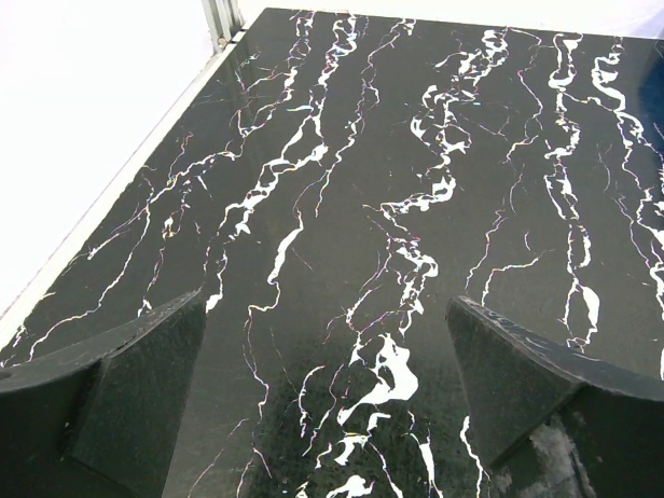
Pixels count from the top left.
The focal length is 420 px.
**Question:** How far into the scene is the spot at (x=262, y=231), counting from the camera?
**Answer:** Approx. 30.3 cm.

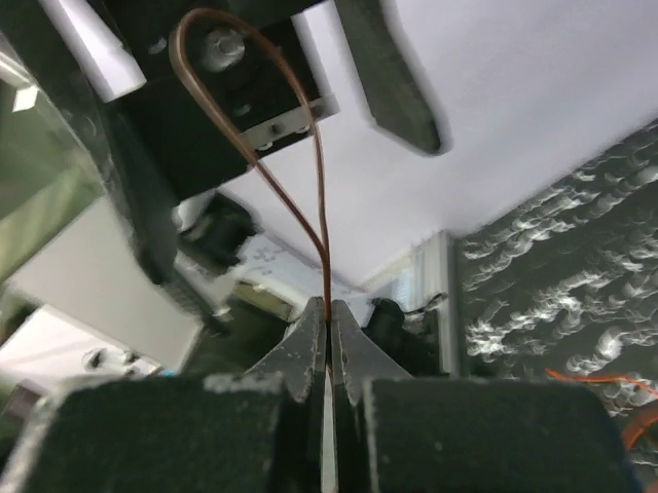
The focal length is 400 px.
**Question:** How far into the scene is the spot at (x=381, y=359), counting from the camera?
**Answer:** Approx. 8.6 cm.

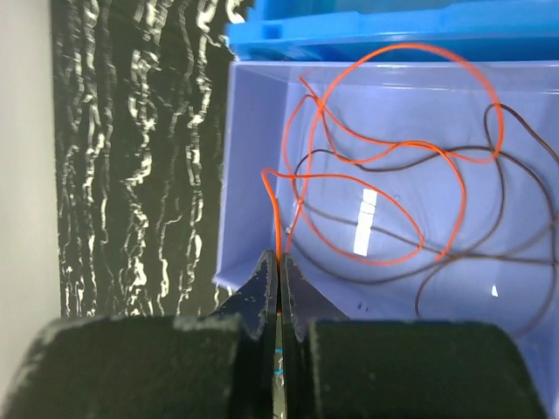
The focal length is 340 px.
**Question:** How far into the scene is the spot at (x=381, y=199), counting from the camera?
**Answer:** Approx. 26.2 cm.

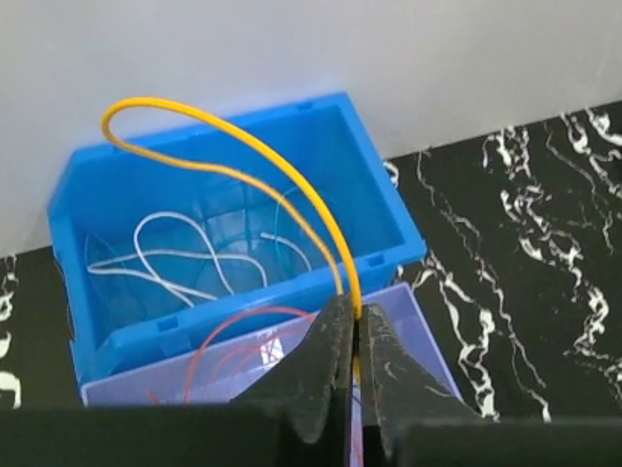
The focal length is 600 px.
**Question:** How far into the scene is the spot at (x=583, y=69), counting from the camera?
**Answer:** Approx. 55.9 cm.

